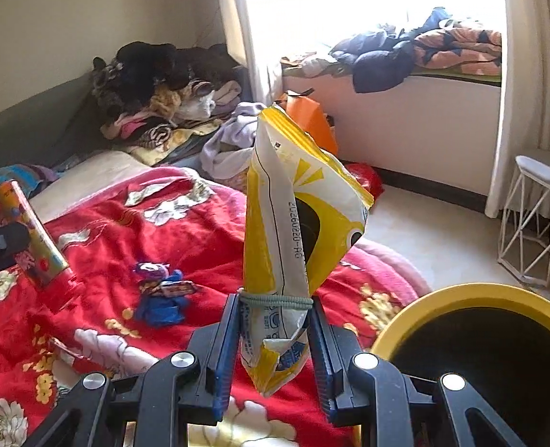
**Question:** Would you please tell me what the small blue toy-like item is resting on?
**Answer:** It is resting on the red floral cover on the bed.

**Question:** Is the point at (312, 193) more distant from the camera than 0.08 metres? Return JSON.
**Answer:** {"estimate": true}

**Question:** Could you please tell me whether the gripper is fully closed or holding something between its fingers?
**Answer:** The gripper is partly open, with its fingers closed around a packet.

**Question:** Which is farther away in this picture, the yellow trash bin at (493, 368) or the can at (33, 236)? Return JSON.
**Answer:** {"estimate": "yellow trash bin"}

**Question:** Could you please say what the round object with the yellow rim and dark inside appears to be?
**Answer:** It appears to be a bin.

